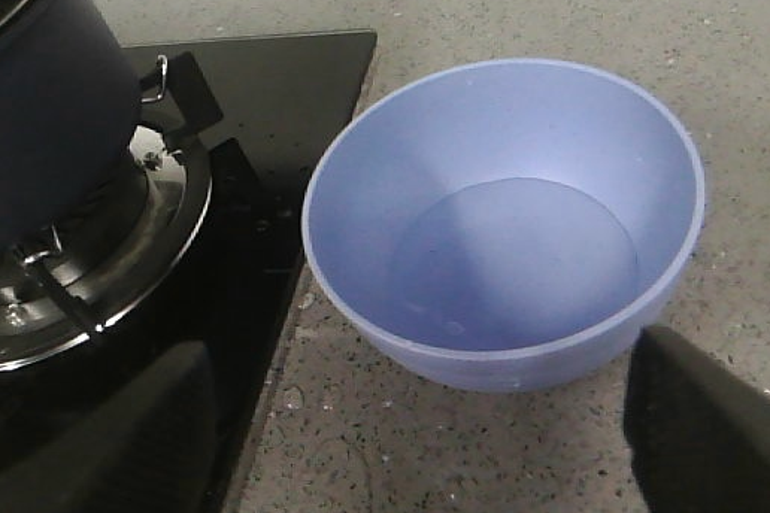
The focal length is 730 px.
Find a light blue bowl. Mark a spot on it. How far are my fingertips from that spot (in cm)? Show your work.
Where the fingertips would meet: at (427, 386), depth ≈ 11.7 cm
Light blue bowl: at (502, 219), depth ≈ 33.3 cm
Ahead = object depth - fingertip depth = 33.3 - 11.7 = 21.6 cm
Right of the fingertips ≈ 3.5 cm
Down from the fingertips ≈ -1.8 cm
Distance = sqrt(ahead^2 + right^2 + down^2) = sqrt(21.6^2 + 3.5^2 + (-1.8)^2) = 22.0 cm
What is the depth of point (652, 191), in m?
0.296
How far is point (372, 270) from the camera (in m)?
0.302
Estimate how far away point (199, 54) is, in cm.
49.5
